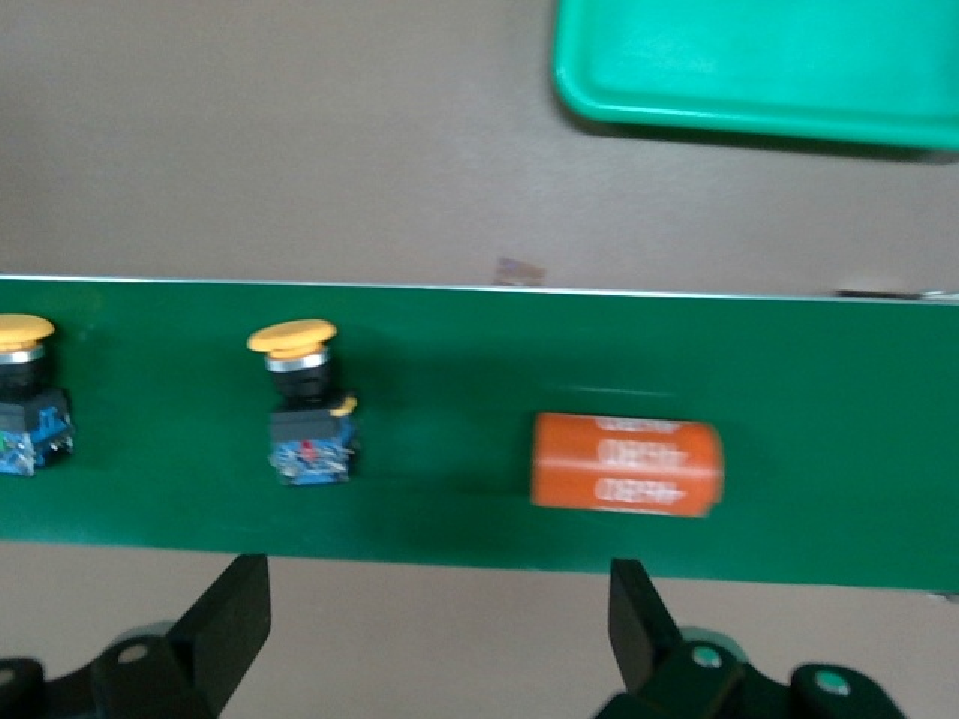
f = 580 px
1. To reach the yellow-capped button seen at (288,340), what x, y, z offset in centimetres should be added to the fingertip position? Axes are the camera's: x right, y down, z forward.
(-8.1, -7.0, 10.9)
